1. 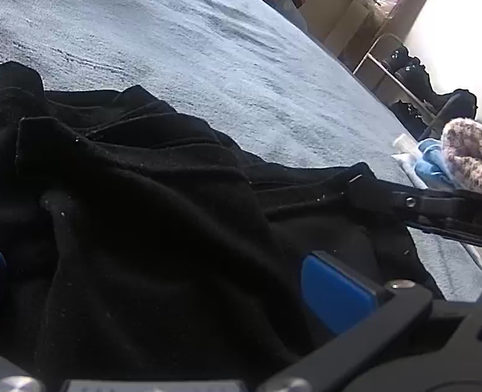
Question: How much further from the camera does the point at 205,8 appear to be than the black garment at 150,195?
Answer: 450 mm

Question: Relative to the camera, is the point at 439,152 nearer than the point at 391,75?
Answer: yes

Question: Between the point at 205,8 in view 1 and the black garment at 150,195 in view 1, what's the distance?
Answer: 521 mm

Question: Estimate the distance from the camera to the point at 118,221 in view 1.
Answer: 157 mm

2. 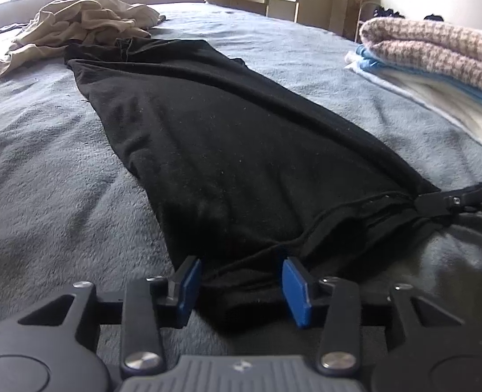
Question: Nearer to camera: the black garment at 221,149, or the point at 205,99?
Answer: the black garment at 221,149

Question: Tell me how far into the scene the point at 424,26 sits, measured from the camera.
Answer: 370 mm

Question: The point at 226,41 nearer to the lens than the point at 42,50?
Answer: no

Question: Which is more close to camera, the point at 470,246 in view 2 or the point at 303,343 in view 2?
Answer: the point at 303,343 in view 2

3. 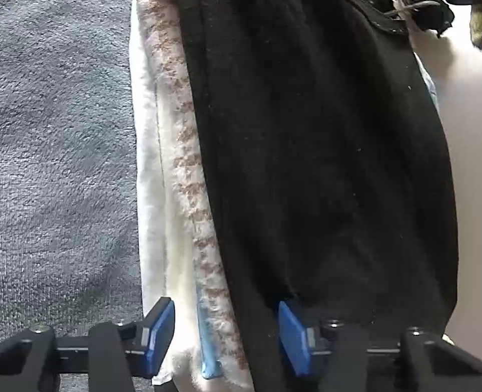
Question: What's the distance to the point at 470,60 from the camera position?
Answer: 1115 mm

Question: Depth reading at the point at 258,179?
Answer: 178 mm

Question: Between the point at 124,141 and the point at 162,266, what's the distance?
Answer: 89 mm

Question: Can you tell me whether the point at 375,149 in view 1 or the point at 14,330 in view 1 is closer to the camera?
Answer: the point at 14,330 in view 1

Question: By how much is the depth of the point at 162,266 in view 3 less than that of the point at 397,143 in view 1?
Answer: 353 mm

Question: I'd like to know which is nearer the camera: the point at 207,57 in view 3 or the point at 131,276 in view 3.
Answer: the point at 207,57 in view 3

